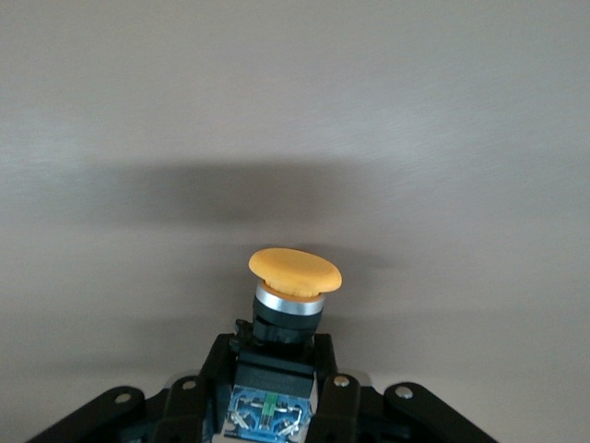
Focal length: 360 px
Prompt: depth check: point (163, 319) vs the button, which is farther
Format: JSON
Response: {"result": "point (163, 319)"}

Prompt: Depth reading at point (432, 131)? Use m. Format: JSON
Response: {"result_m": 0.160}

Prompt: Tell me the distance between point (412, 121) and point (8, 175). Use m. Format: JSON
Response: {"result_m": 0.191}

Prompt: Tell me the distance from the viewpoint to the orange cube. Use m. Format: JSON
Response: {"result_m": null}

